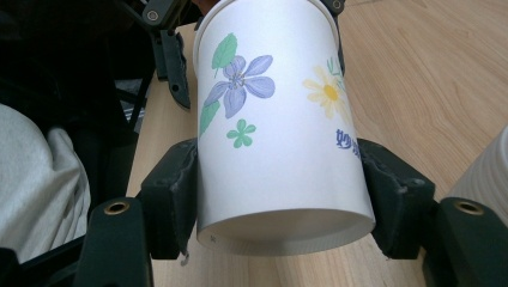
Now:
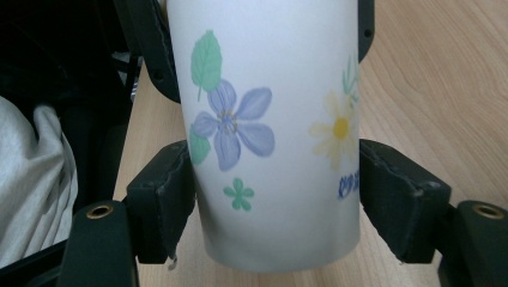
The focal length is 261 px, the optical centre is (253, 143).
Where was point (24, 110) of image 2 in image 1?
[43, 131]
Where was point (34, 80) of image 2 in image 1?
[54, 105]
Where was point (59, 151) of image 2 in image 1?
[76, 165]
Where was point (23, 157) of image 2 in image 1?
[50, 168]
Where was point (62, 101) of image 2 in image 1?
[76, 123]
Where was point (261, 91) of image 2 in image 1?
moved
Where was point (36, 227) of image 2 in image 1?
[57, 230]
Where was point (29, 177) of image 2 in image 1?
[52, 187]
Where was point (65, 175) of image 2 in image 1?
[79, 187]
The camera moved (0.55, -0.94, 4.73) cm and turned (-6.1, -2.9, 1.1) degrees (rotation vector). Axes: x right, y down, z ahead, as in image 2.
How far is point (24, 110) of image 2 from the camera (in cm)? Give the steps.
Same point in image 1: (43, 131)
Lens distortion: small
Corrected for the turn = (43, 131) rotated by (6.1, 2.9, -1.1) degrees = (62, 108)
Shift in x = 62 - 24 = 38 px
Pixels from centre = 62 - 253 = -191 px
Depth = (focal length * move right - pixels from centre * move ahead) / shift = (261 * 0.55 - (-191) * 4.73) / 38 = (143.55 - (-903.43)) / 38 = 1046.98 / 38 = 27.6 cm
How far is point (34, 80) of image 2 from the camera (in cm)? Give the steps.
Same point in image 1: (54, 105)
Lens distortion: small
Corrected for the turn = (54, 105) rotated by (6.1, 2.9, -1.1) degrees = (69, 82)
Shift in x = 69 - 34 = 35 px
Pixels from centre = 69 - 253 = -184 px
Depth = (focal length * move right - pixels from centre * move ahead) / shift = (261 * 0.55 - (-184) * 4.73) / 35 = (143.55 - (-870.32)) / 35 = 1013.87 / 35 = 29.0 cm
